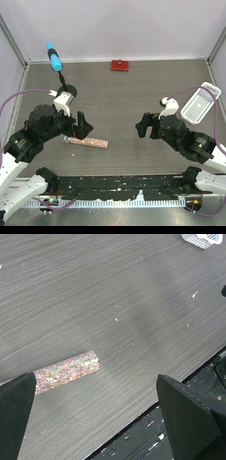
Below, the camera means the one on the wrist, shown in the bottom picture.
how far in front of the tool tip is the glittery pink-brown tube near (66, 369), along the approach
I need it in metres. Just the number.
0.116
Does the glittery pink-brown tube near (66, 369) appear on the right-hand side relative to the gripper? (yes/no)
no
